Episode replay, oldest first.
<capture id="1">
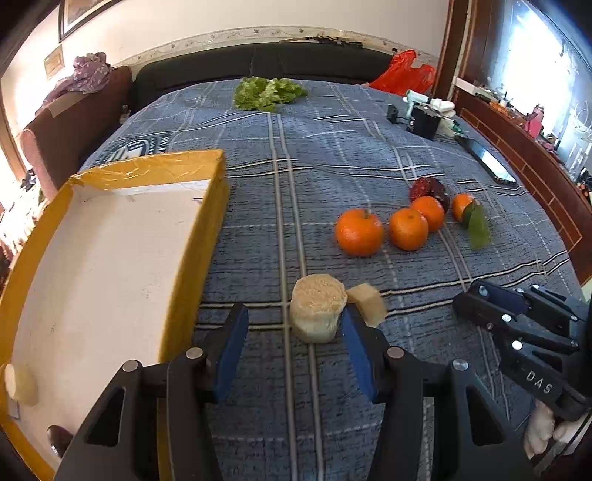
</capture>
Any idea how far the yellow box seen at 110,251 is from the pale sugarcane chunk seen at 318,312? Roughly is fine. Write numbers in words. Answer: nineteen centimetres
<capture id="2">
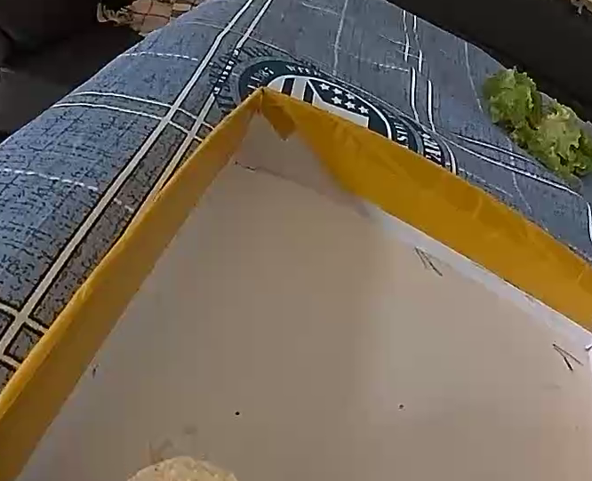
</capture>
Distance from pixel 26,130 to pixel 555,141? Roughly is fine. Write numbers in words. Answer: forty-six centimetres
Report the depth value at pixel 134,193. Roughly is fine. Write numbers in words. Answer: twenty-two centimetres
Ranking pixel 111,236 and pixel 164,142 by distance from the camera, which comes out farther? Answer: pixel 164,142
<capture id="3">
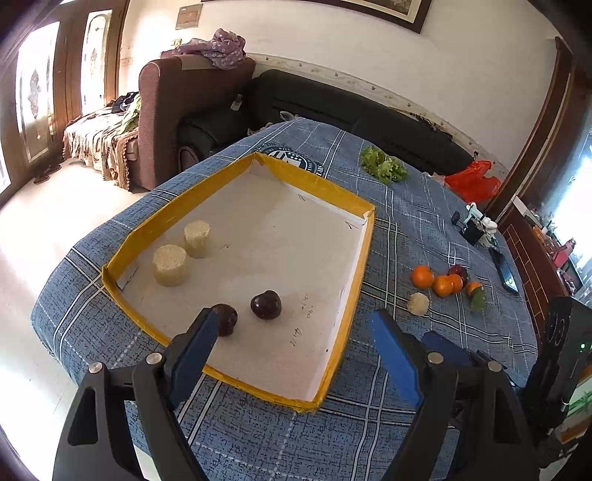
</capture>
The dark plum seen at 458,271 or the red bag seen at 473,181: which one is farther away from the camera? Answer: the red bag
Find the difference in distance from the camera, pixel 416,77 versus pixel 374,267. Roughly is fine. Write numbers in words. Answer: eighty-two centimetres
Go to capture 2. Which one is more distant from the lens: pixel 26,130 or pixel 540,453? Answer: pixel 26,130
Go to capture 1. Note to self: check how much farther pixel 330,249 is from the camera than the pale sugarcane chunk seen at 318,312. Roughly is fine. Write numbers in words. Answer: six centimetres
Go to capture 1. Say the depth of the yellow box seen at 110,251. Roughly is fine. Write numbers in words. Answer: sixteen centimetres
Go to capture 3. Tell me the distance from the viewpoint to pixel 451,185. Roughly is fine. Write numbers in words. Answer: one hundred nine centimetres
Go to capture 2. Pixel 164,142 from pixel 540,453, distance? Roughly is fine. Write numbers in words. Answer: twenty-two centimetres
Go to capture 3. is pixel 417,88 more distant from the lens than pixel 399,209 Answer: yes
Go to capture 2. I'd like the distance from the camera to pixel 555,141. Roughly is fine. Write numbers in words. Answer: forty-nine centimetres
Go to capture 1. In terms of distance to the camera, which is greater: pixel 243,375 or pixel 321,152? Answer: pixel 321,152
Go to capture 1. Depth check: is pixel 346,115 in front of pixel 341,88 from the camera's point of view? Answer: yes
